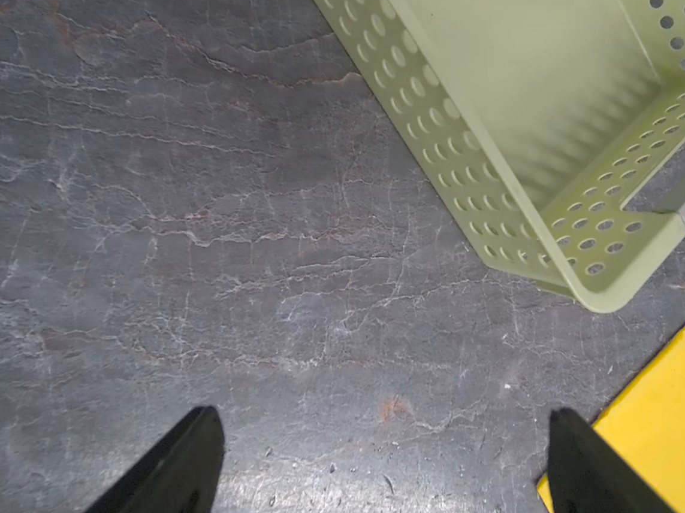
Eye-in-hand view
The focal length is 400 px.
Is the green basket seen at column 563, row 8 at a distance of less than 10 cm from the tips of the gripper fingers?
No

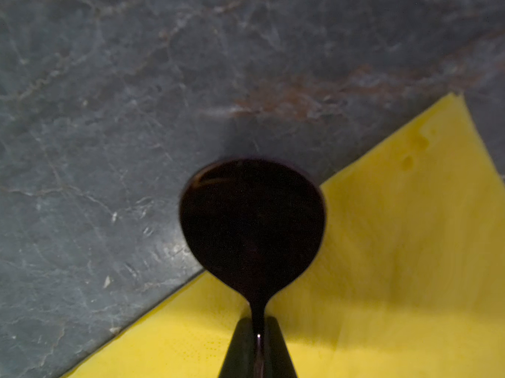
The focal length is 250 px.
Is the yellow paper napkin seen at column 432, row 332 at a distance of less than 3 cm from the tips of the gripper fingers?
No

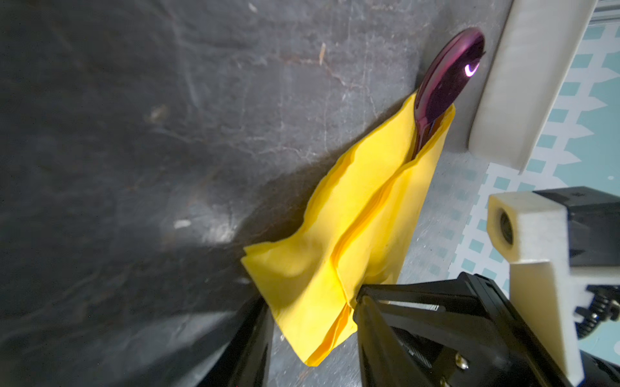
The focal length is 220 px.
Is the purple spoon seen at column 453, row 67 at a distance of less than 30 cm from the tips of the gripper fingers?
Yes

